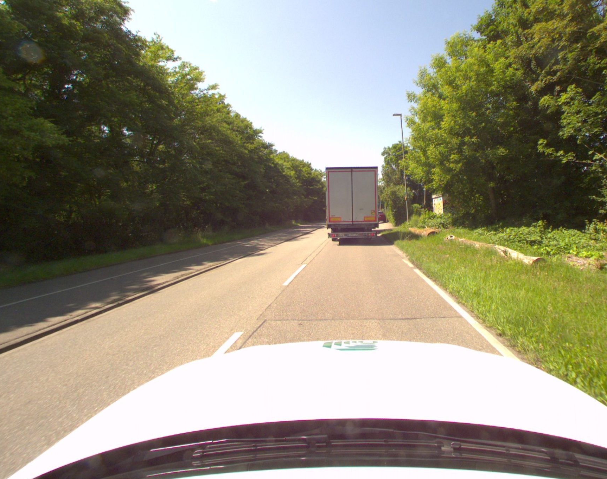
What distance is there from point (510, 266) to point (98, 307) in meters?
8.60

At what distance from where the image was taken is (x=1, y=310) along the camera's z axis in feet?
25.1

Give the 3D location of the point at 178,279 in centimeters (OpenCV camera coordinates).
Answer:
(-340, 106, 1017)

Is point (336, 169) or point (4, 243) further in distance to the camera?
point (4, 243)

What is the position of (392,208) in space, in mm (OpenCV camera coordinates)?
(8766, -2932, 32196)

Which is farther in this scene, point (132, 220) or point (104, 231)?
point (132, 220)

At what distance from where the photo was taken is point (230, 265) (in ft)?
42.1

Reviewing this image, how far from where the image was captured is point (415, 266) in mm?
8938

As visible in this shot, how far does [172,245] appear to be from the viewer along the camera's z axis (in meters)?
20.4

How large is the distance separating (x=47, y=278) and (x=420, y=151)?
1673 cm

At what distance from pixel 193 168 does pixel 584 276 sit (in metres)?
22.9

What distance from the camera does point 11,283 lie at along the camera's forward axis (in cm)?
1045

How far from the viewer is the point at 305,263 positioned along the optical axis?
427 inches

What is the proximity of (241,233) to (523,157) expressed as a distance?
22.9 m

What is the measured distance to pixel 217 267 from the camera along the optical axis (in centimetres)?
1248

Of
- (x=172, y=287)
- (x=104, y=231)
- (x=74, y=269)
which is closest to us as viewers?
(x=172, y=287)

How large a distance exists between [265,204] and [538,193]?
1415 inches

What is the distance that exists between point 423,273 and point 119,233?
791 inches

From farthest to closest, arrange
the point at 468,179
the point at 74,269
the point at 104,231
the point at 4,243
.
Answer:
the point at 104,231, the point at 4,243, the point at 468,179, the point at 74,269

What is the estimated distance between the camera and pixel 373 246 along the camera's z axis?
49.3 feet

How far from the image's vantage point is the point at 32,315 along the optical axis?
7.07 meters

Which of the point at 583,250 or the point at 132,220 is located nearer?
the point at 583,250

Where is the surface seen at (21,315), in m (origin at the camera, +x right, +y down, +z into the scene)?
(-5.15, 1.35, 7.18)
